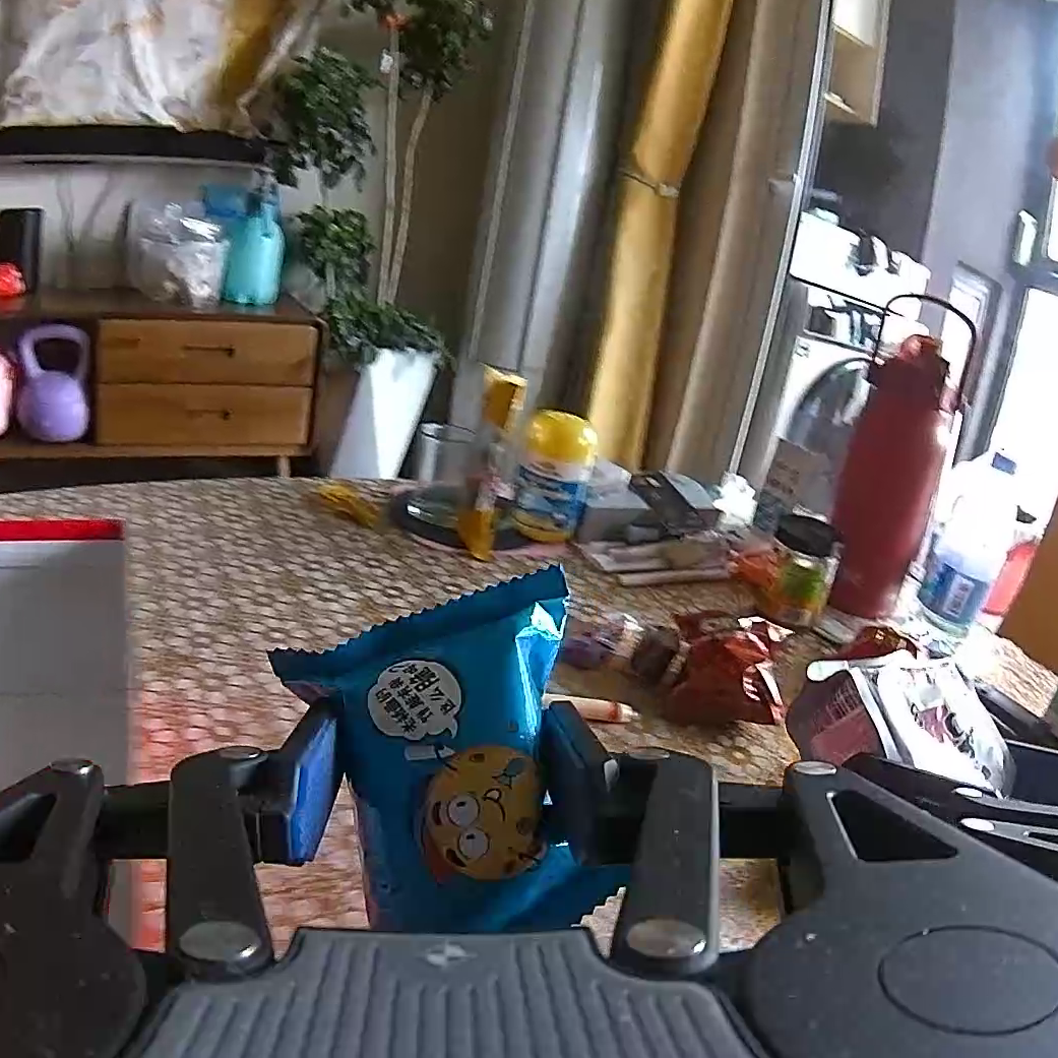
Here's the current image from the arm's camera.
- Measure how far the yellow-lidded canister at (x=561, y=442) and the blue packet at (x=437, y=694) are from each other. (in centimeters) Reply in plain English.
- Between the yellow-lidded canister at (x=561, y=442) and the blue packet at (x=437, y=694), the distance is 52.2 centimeters.
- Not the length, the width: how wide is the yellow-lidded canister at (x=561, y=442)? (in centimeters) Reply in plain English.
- To fit around the yellow-lidded canister at (x=561, y=442), the fingers should spread 6.3 centimeters.
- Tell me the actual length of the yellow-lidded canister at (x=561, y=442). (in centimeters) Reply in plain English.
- A ruler laid along the yellow-lidded canister at (x=561, y=442) would read about 11.2 centimeters.
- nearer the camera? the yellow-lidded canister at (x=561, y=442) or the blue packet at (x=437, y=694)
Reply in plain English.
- Measured from the camera, the closer of the yellow-lidded canister at (x=561, y=442) and the blue packet at (x=437, y=694) is the blue packet.
